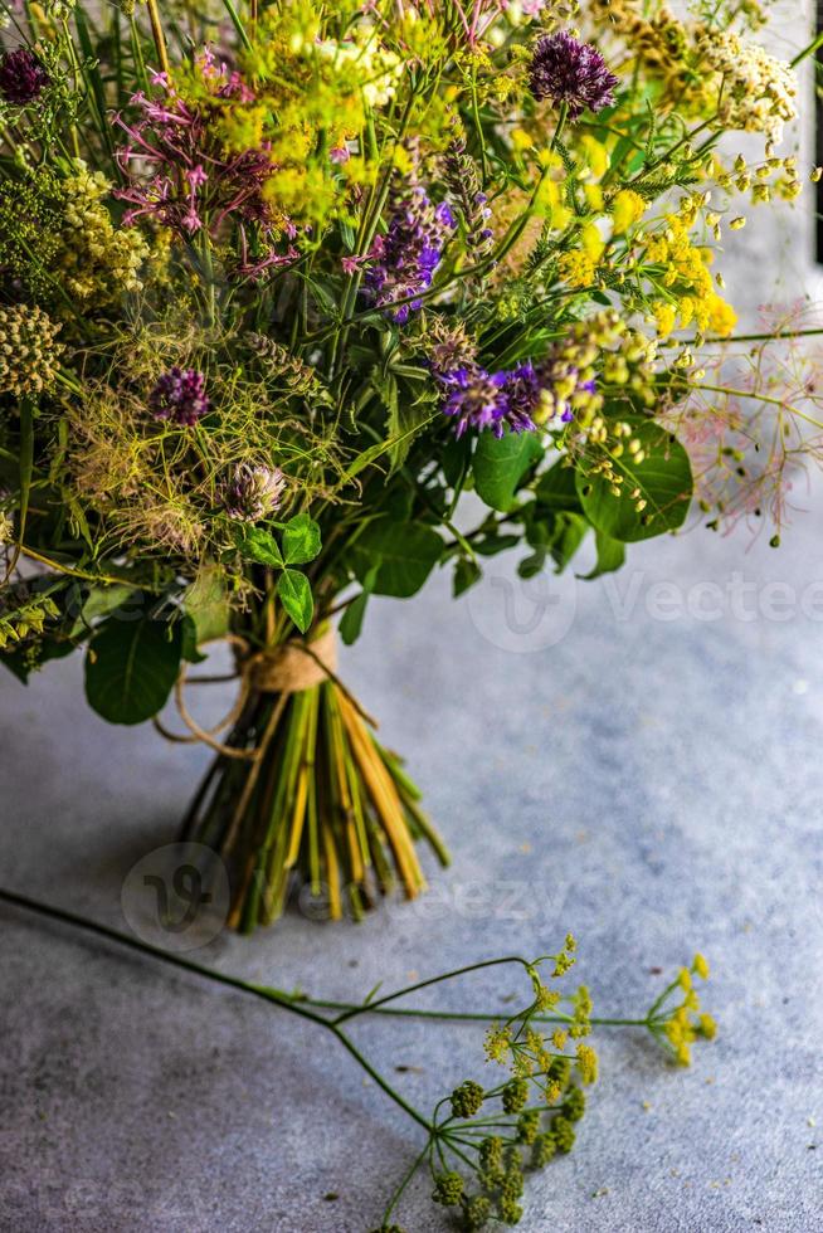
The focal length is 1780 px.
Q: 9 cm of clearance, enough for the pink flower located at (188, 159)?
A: yes
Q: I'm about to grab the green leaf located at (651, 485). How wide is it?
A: about 5.3 cm
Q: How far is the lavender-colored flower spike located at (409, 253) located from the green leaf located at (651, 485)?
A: about 17.1 cm
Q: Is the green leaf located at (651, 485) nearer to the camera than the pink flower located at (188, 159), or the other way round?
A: the pink flower
